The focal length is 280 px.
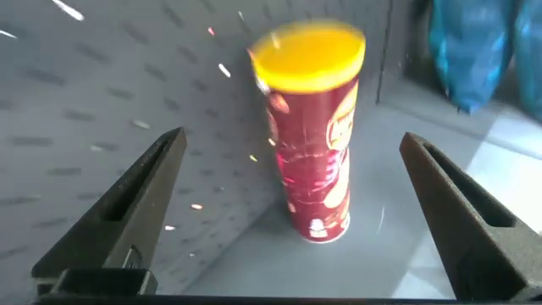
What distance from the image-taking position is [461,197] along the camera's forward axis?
0.281ft

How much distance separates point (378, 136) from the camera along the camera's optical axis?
16.52 inches

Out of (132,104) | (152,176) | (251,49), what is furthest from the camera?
(251,49)

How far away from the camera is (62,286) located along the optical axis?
0.061 m

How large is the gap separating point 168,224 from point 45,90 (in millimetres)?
132

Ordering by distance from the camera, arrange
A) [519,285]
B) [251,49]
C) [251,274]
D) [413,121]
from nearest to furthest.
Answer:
[519,285] → [251,49] → [251,274] → [413,121]

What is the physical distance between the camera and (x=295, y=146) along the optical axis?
20.3cm

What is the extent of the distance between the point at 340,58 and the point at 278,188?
196mm

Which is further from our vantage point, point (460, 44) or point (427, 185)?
point (460, 44)

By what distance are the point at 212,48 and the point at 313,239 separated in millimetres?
215

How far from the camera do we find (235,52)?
0.211 m

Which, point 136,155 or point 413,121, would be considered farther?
point 413,121

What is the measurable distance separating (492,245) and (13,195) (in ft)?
0.670

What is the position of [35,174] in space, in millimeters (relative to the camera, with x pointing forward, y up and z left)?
(146, -11, 125)

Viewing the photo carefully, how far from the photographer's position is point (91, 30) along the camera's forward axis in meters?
0.139

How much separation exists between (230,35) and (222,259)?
225 mm

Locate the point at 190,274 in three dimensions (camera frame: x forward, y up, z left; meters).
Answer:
(0.272, -0.119, 0.080)

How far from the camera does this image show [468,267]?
3.20 inches

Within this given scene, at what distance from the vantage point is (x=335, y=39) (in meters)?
0.183

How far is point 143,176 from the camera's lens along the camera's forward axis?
3.79 inches

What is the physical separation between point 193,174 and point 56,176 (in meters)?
0.093

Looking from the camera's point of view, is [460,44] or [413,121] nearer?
[460,44]

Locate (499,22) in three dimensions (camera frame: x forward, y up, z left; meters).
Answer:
(0.318, 0.152, -0.262)
